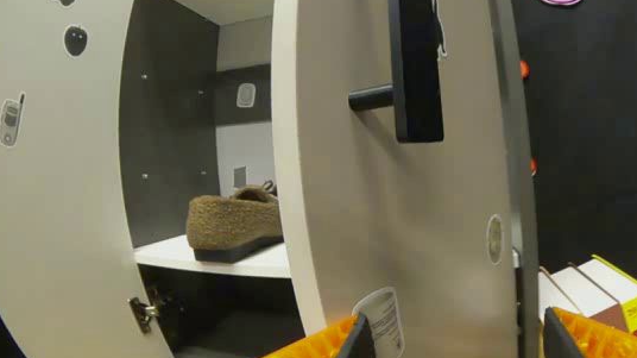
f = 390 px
Input: Point (x=349, y=340) is how far from the camera?
Output: 0.137m
Input: Work out how far point (x=234, y=238) is from the camera's viewpoint.
Output: 0.455m
Input: Depth to point (x=585, y=118), please.
Output: 0.695m
Input: I'd like to know which is nearer the camera: point (x=569, y=54) or point (x=521, y=139).
Output: Point (x=521, y=139)
Input: Which of the two, point (x=182, y=77) or point (x=267, y=226), is further from the camera?
Output: Point (x=182, y=77)
